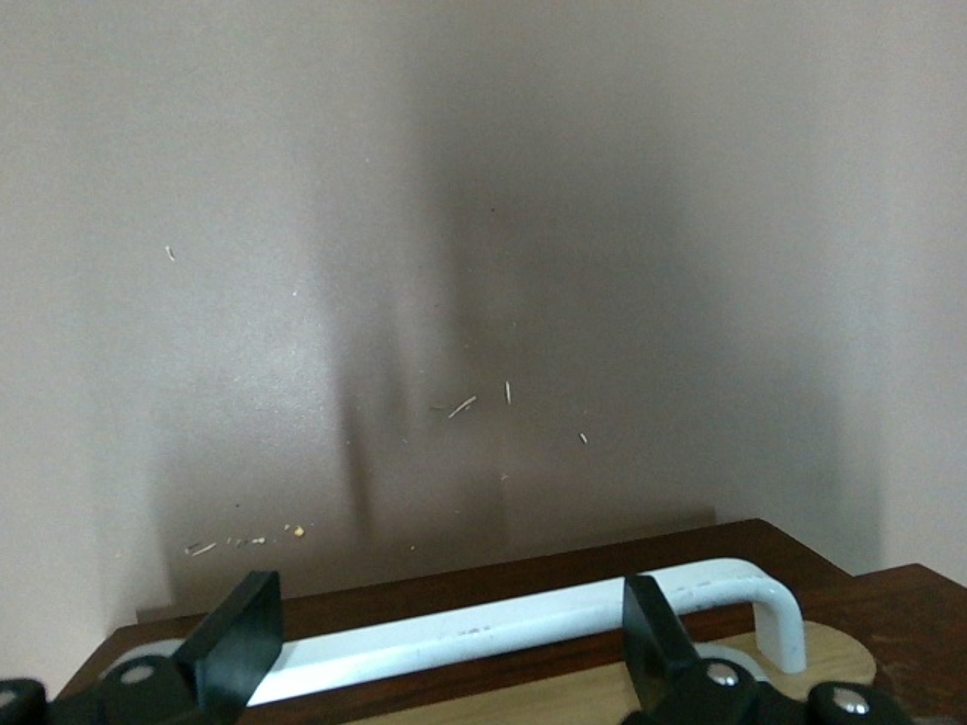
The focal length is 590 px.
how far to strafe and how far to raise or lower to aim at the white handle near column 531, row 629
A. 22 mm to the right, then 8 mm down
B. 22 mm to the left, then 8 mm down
A
